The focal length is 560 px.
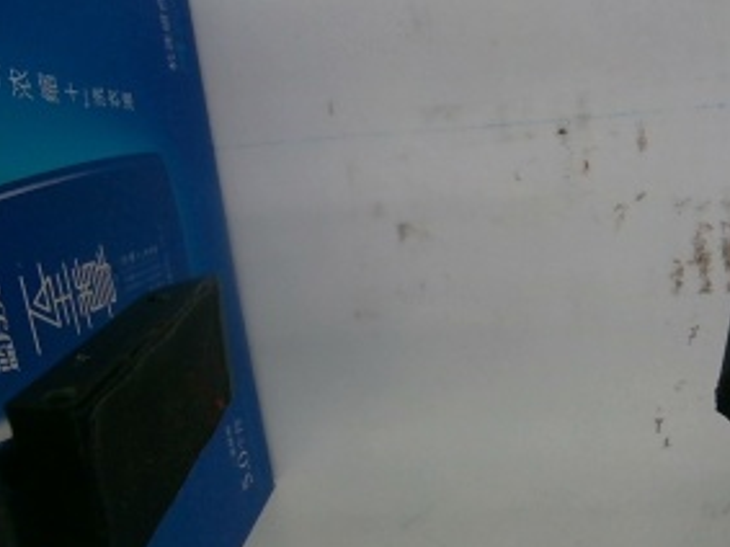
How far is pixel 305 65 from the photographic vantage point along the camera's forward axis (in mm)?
228

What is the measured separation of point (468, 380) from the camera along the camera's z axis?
0.820 ft

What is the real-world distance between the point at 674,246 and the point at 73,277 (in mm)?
216

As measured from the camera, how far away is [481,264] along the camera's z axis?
0.237 m

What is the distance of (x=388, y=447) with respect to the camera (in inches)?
10.37

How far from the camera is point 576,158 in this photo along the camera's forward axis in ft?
0.724

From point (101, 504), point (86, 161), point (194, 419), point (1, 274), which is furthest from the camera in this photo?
point (86, 161)

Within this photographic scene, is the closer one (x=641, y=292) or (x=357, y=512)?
(x=641, y=292)

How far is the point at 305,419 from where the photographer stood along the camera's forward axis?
0.872ft

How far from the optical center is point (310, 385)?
0.261m

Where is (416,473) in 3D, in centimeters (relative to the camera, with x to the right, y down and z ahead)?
(2.5, 9.4, 26.5)

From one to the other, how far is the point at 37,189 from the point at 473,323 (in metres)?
0.168

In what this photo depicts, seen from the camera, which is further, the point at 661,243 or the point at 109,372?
the point at 661,243

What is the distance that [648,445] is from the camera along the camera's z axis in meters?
0.245

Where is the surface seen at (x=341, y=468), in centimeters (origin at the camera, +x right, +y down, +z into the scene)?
(-1.0, 9.2, 26.9)

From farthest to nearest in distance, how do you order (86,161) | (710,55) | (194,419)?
(710,55)
(86,161)
(194,419)

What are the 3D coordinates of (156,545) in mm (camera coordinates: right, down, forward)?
(-62, 81, 174)

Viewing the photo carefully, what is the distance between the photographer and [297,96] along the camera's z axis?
0.231 meters

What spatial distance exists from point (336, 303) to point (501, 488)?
118 millimetres

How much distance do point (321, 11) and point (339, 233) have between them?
0.293 feet

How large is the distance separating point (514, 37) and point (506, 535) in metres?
0.226

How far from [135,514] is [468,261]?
18.4cm
